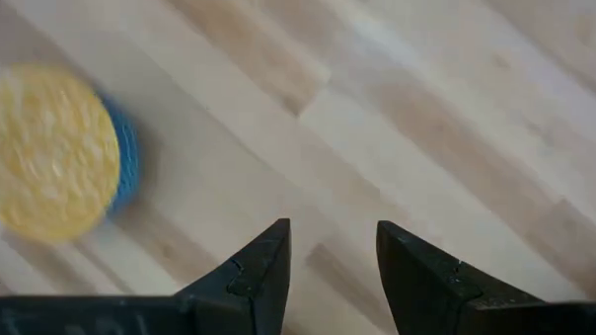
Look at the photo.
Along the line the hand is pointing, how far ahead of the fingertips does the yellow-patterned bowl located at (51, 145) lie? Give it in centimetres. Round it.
13 centimeters
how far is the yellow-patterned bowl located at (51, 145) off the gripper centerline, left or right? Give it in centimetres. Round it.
Left by 19 centimeters
